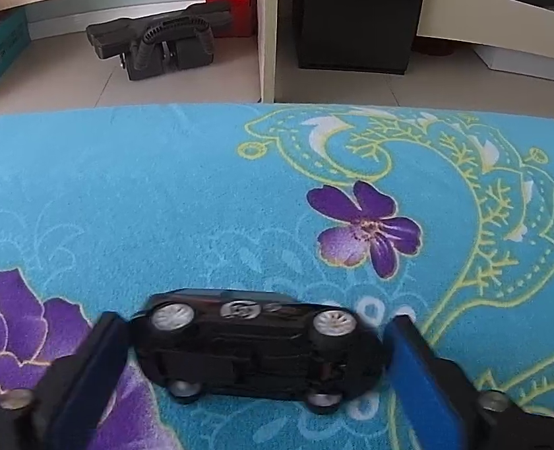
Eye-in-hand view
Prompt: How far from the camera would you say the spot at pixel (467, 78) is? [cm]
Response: About 112.3 centimeters

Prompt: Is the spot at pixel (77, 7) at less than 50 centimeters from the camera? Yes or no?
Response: No

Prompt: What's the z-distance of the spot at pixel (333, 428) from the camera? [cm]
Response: About 11.4 centimeters

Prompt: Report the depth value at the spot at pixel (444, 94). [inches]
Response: About 41.3 inches

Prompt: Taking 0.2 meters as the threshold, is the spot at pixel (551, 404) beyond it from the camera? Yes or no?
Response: No

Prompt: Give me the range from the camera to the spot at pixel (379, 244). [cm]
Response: About 15.5 centimeters

